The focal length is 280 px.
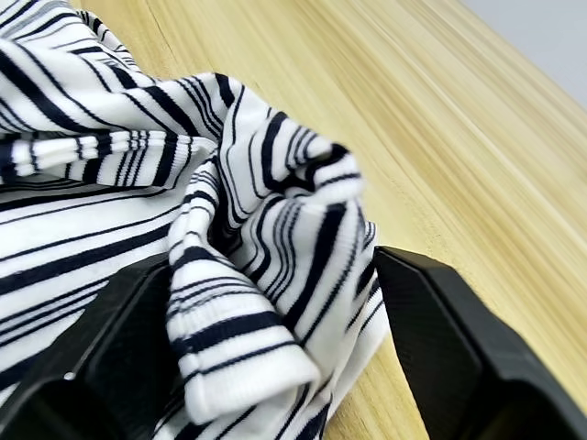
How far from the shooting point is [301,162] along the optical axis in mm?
74

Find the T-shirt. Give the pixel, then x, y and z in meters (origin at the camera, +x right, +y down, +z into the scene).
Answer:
[91, 182], at (-0.068, -0.018, 0.094)

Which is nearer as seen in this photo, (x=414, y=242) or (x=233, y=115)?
(x=233, y=115)

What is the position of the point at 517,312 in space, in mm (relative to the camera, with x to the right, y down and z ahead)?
(121, 41, 150)

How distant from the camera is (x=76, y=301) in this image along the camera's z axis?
0.077 meters

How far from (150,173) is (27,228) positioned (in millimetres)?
39

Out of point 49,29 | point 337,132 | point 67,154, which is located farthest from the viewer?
point 337,132

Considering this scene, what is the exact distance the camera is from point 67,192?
91mm

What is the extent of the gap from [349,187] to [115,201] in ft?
0.260

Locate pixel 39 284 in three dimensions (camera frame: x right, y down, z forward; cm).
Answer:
(-6.9, 1.3, 7.6)

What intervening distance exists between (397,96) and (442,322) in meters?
0.240

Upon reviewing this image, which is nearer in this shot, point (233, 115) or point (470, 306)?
point (470, 306)

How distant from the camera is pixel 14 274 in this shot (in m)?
0.074

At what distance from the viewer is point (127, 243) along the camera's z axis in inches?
3.55

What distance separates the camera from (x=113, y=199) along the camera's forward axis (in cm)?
9.5

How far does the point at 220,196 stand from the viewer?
0.098 m

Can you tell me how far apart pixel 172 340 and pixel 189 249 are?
0.079 ft

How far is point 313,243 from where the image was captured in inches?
2.76
